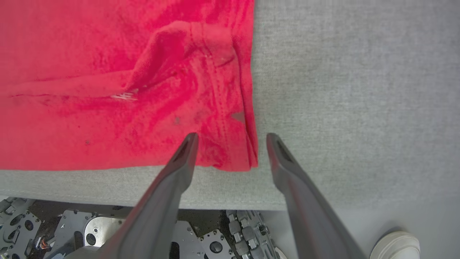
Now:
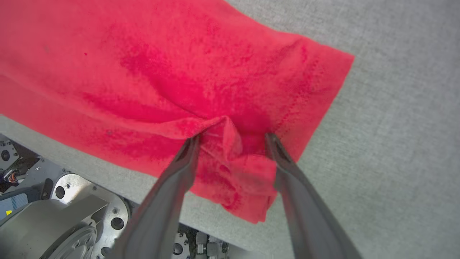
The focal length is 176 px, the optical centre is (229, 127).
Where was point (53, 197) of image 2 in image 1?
[85, 245]
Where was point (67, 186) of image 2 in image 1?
[95, 231]
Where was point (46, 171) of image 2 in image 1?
[71, 225]
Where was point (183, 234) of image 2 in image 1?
[216, 231]
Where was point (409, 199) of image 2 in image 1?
[391, 89]
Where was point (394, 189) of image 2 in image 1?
[371, 85]
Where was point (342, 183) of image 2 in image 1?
[318, 100]
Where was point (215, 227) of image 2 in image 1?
[223, 195]
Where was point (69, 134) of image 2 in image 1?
[57, 161]
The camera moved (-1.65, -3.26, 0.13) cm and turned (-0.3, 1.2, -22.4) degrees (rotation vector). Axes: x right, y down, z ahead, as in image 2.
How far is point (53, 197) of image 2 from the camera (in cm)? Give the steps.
Match in image 1: (85, 245)
Lens distortion: too large to triangulate
Depth ≈ 36.4 cm
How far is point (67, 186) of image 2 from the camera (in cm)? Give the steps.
Match in image 1: (95, 231)
Lens distortion: too large to triangulate
Depth ≈ 36.5 cm
